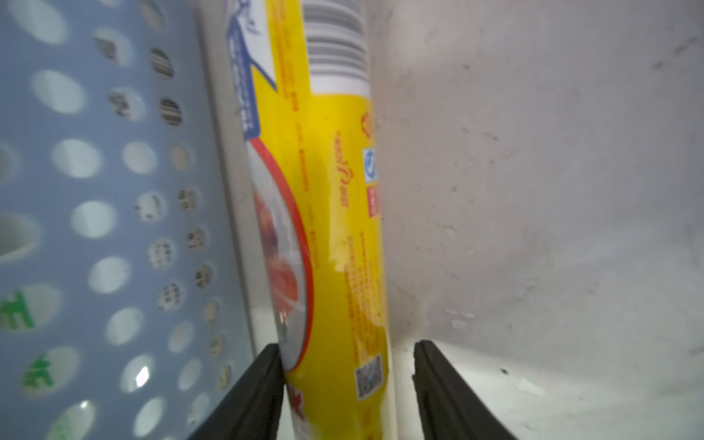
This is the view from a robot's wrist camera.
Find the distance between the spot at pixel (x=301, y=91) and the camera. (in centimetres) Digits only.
6.4
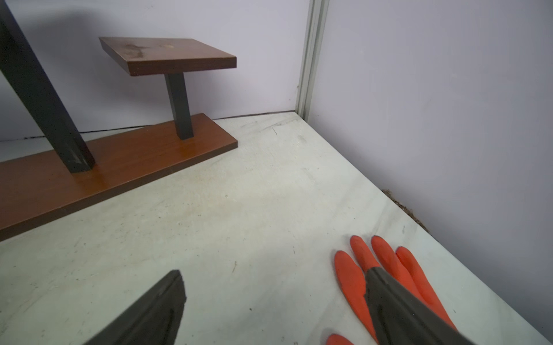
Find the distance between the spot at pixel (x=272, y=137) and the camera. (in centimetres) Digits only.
46.4
